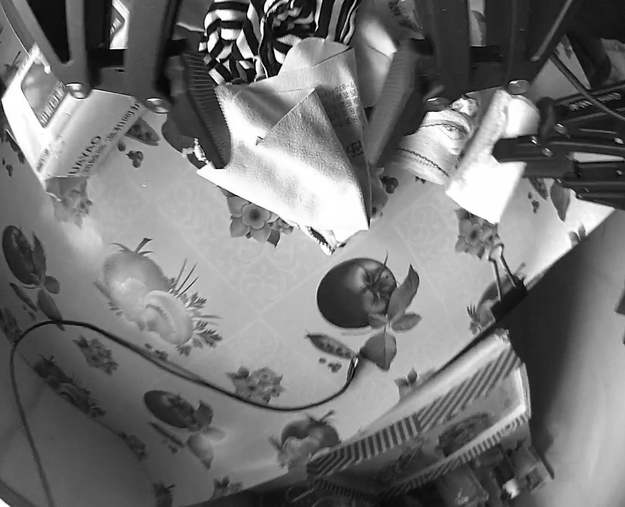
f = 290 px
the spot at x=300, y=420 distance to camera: 28 cm
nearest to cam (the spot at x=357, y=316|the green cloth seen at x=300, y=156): the green cloth seen at x=300, y=156
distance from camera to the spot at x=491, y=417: 37 cm
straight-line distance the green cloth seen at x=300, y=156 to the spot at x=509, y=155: 14 cm
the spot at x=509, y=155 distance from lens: 16 cm
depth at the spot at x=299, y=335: 25 cm
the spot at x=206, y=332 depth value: 24 cm
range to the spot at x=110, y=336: 23 cm
